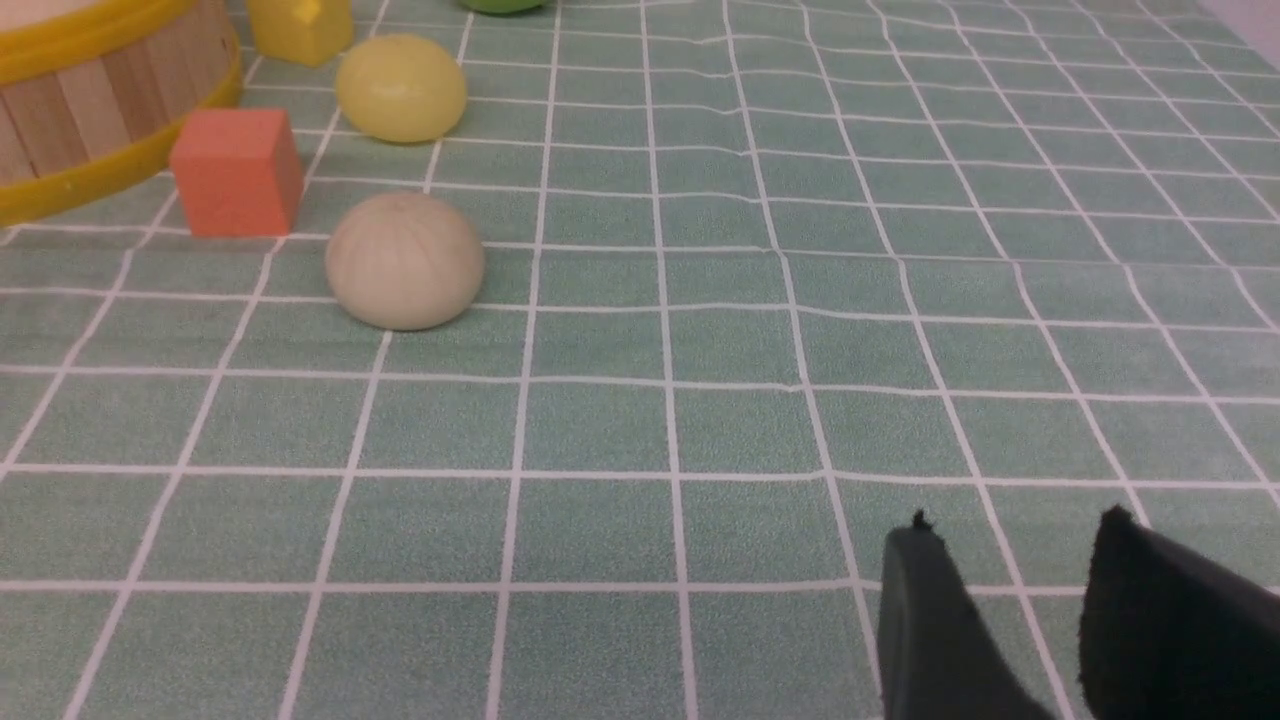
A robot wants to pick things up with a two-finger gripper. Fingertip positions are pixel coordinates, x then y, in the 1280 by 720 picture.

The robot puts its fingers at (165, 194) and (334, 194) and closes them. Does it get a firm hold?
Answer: Yes

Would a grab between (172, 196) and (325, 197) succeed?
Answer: Yes

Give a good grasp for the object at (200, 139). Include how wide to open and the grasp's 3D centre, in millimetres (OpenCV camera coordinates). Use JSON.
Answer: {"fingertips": [[174, 194], [324, 196]], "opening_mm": 56, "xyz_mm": [-161, -71, 358]}

